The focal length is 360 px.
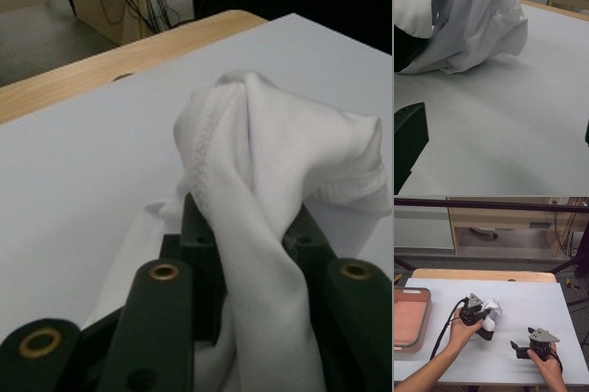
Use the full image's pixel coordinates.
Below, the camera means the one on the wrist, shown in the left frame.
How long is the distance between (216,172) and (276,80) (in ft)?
0.989

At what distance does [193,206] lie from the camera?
107 mm

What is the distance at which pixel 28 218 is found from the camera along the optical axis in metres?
0.241

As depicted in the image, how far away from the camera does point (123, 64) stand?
16.42 inches

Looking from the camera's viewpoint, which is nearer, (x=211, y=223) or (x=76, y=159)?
(x=211, y=223)

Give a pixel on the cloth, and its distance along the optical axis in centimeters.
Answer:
(280, 154), 10.3 centimeters

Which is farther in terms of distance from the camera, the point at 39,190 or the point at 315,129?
the point at 39,190

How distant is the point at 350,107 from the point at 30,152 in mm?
288

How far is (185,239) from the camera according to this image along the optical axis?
0.086m

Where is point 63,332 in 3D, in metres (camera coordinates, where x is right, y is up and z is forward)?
(-0.023, -0.023, 0.061)

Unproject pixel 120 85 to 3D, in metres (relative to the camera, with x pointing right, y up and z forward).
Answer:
(-0.075, 0.109, 0.350)

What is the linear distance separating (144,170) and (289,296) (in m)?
0.210

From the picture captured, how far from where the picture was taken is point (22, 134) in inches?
11.71

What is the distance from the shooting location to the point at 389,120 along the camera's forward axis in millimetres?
320

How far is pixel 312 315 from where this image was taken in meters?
0.078

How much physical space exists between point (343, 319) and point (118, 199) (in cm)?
20.8

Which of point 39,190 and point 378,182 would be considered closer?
point 378,182

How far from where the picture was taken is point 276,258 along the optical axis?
78mm
